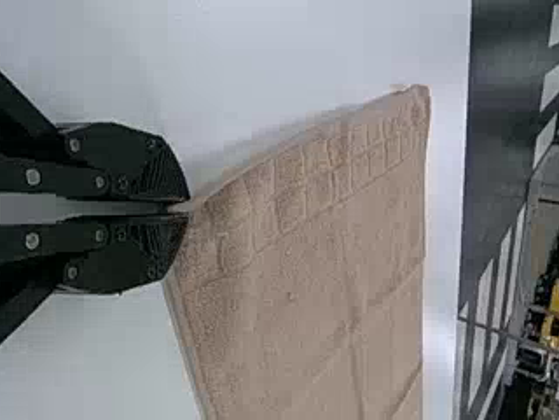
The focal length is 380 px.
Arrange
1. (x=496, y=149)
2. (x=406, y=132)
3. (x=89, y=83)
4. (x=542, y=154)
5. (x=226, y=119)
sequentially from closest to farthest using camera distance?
(x=89, y=83) < (x=226, y=119) < (x=406, y=132) < (x=496, y=149) < (x=542, y=154)

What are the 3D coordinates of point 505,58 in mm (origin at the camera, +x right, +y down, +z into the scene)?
(2281, -1528, 3588)

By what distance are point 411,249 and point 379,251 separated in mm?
84

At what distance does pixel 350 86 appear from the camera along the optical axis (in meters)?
0.345

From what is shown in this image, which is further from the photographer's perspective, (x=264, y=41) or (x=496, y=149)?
(x=496, y=149)

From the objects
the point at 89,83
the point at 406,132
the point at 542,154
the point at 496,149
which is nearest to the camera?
the point at 89,83

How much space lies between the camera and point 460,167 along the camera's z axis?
551mm

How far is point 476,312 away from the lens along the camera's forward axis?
4.426 metres

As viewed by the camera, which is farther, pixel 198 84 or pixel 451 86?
pixel 451 86

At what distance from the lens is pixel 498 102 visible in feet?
11.980

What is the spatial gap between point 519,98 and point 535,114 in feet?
3.726

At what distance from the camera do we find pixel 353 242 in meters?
0.381

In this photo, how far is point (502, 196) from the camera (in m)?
4.482

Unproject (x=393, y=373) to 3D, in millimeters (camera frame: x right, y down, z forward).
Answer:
(157, 224, 505)

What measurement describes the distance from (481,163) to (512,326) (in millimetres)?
4647

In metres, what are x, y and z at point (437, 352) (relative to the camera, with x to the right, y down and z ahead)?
(0.275, 0.248, 0.634)

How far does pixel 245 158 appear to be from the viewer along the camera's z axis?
0.282m

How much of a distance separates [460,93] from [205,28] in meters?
0.394

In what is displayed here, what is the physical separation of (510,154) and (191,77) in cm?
520.2

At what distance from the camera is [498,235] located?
465.2 cm

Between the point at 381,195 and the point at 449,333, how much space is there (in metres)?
0.408

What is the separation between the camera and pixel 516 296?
21.129 ft

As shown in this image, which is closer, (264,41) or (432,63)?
(264,41)
